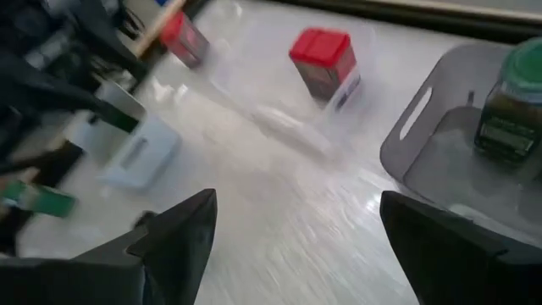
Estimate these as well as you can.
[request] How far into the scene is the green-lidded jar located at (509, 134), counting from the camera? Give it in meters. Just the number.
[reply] 0.218
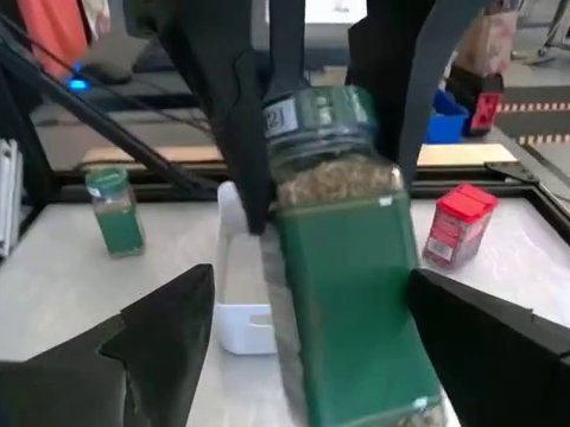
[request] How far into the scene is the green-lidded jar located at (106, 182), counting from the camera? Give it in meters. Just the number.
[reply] 0.440
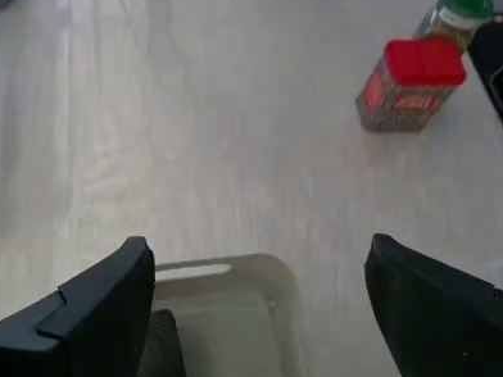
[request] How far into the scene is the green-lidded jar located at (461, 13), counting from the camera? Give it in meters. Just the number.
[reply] 0.352
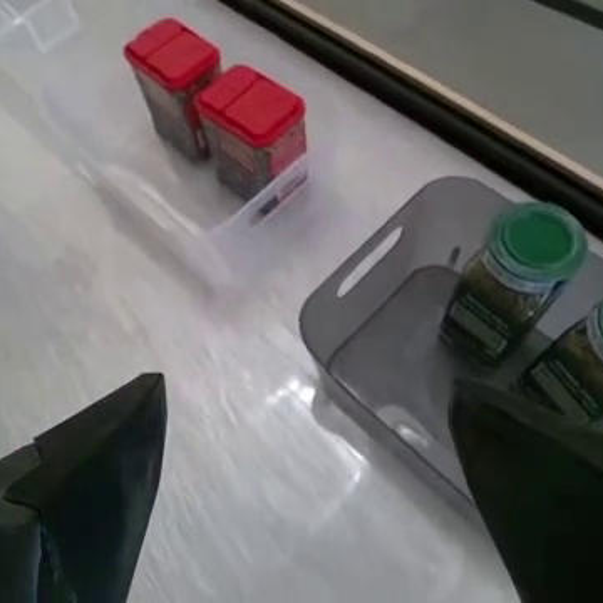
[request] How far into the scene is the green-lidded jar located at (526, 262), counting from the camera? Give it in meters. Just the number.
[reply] 0.248
